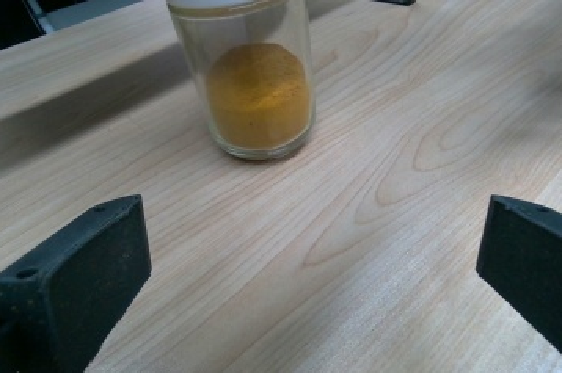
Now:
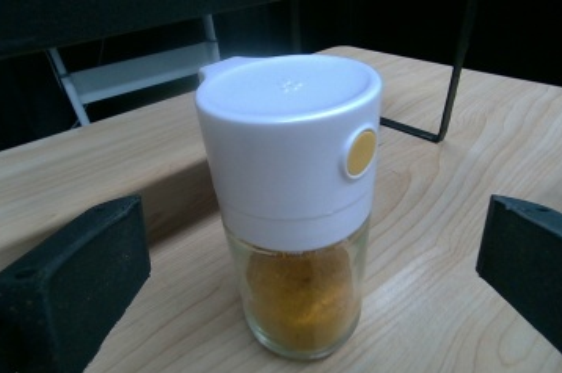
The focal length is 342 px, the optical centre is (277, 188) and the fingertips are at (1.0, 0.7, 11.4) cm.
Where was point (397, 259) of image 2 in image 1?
[358, 92]
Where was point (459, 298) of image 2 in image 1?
[410, 112]
